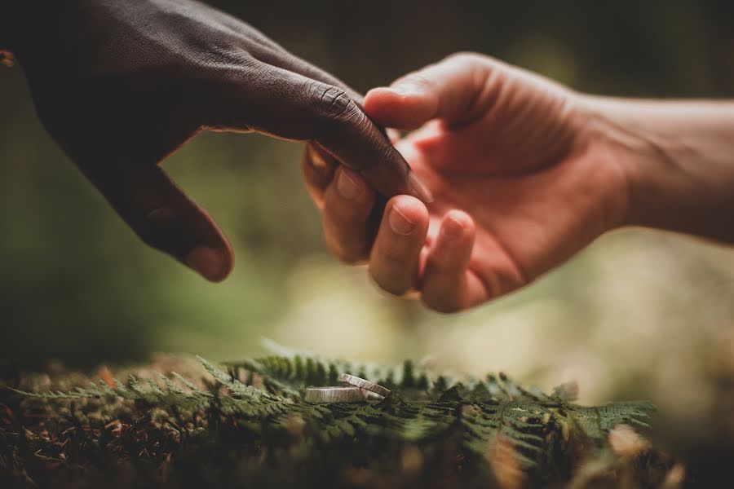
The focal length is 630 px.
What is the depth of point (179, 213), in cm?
26.9
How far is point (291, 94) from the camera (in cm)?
25.9
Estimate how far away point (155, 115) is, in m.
0.26
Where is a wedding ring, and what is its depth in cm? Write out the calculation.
Position in the image: (335, 394)
Edges: (305, 395), (366, 394)
Apparent span = √((366 - 305)² + (395 - 394)²) = 61 px
Physical span ≈ 2.0 cm
Distance = focal length · physical span / apparent span = 630 · 2.0 / 61 = 20.7 cm
